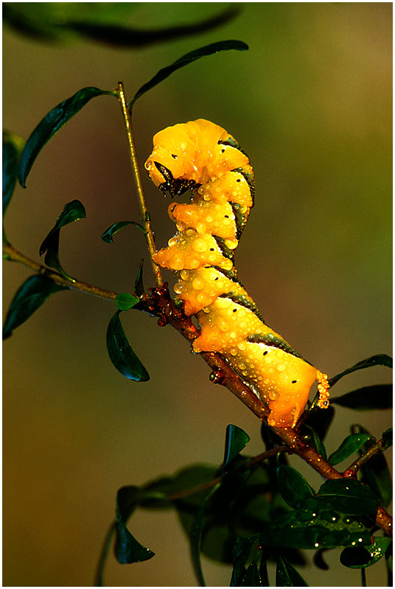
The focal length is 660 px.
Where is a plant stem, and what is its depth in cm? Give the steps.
Pixel: (138, 183)
Edge pixels: (119, 82), (159, 286)
Span in the image = √((159 - 119)² + (286 - 82)²) = 208 px
Physical span ≈ 5.6 cm
Depth = focal length × physical span / span in the image = 660 × 5.6 / 208 = 17.8 cm
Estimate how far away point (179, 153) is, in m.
0.189
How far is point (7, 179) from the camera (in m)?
0.170
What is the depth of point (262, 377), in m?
0.193
